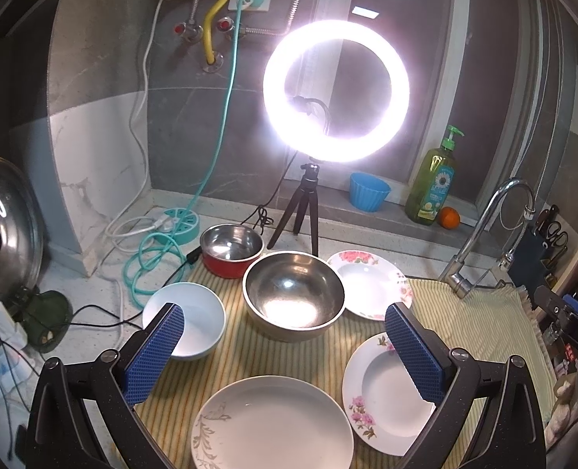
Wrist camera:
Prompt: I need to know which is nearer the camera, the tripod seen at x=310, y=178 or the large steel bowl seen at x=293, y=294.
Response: The large steel bowl.

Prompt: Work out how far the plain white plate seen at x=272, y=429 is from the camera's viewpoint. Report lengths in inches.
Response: 8.5in.

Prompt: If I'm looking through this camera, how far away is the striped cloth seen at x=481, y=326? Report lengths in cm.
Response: 37.5cm.

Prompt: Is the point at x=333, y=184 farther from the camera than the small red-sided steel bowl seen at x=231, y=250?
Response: Yes.

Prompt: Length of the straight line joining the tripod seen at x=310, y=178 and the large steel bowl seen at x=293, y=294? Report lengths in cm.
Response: 21.6cm.

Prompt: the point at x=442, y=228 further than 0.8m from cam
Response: No.

